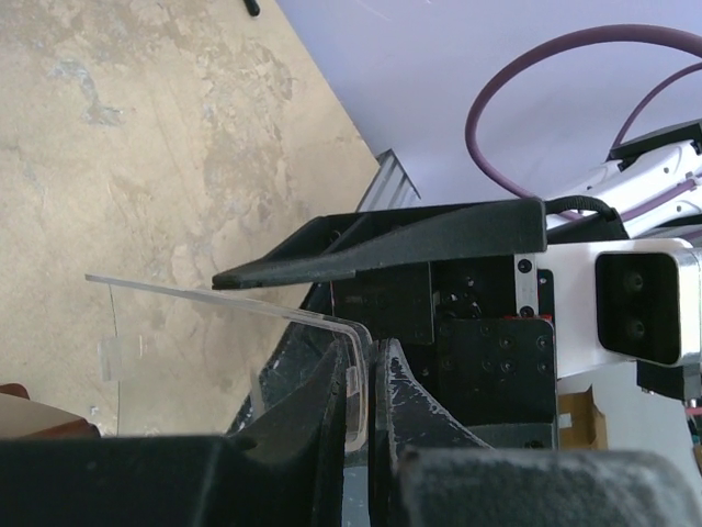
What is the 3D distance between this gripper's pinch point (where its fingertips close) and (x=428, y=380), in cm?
5.0

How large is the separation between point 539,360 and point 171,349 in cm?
29.8

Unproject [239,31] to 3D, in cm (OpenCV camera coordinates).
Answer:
(-12.9, -27.1, 56.4)

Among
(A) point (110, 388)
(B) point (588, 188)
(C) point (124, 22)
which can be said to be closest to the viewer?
(A) point (110, 388)

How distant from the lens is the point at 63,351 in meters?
0.323

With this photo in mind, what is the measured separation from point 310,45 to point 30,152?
45.4 cm

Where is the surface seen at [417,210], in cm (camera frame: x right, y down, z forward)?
(2.8, -2.2, 19.8)

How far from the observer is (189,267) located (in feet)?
1.369

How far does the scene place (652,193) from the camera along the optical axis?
14.54 inches

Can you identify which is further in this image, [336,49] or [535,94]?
[336,49]

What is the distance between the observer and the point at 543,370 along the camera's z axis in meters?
0.177

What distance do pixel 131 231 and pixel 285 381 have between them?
0.185m

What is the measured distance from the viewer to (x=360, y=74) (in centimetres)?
69.9

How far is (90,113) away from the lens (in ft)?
1.272

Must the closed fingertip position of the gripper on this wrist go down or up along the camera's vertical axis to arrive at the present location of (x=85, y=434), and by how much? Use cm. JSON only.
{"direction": "down", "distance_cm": 2.2}

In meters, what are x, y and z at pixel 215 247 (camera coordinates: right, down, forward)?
(-0.123, -0.015, 0.446)

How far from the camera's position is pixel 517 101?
25.51 inches

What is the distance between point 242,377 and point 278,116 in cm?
31.3

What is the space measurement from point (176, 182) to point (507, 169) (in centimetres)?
49.6

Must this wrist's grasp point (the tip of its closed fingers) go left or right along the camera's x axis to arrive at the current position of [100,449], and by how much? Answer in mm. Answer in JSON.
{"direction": "left", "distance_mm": 24}

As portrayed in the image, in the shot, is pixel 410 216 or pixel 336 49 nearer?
pixel 410 216

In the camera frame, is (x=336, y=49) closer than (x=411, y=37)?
No

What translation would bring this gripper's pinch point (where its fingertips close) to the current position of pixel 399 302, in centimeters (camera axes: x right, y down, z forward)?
(1.4, -1.1, 4.2)

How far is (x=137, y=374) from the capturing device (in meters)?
0.356

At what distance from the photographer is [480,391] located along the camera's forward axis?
0.181 meters

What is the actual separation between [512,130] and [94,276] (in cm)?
56.9

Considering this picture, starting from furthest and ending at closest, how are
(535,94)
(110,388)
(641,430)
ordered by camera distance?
(641,430), (535,94), (110,388)
